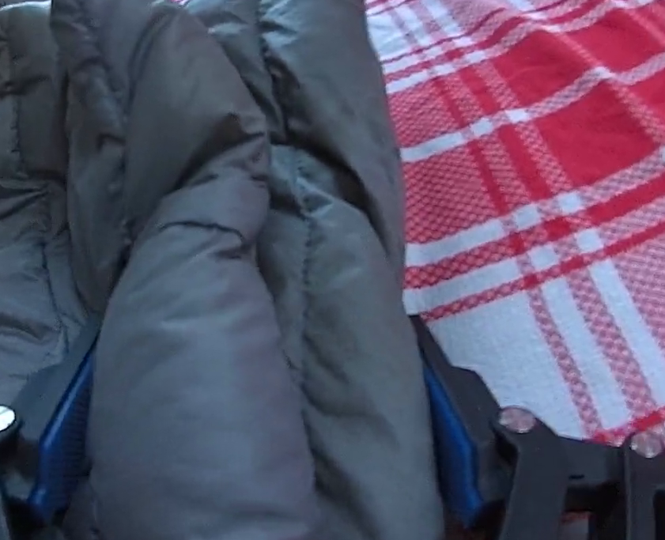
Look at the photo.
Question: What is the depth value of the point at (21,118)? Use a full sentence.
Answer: In this image, the depth of the point at (21,118) is roughly 0.142m.

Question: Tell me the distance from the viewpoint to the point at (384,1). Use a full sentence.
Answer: Seen from the camera, the point at (384,1) lies at a depth of 0.254m.

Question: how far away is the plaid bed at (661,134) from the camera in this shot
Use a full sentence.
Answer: The plaid bed at (661,134) appears at a camera distance of 0.143m.

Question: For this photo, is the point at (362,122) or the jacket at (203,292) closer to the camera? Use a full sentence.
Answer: Between the jacket at (203,292) and the point at (362,122), the nearer to the camera turns out to be the jacket at (203,292).

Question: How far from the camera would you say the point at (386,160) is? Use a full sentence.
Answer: Judging by eye, the point at (386,160) is 0.124m from the camera.

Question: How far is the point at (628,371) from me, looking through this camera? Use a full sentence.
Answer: From where the picture was taken, the point at (628,371) is about 0.113m away.

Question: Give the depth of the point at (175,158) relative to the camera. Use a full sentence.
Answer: The photo places the point at (175,158) at a depth of 0.110m.

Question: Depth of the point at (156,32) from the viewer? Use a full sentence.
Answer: The photo places the point at (156,32) at a depth of 0.115m.

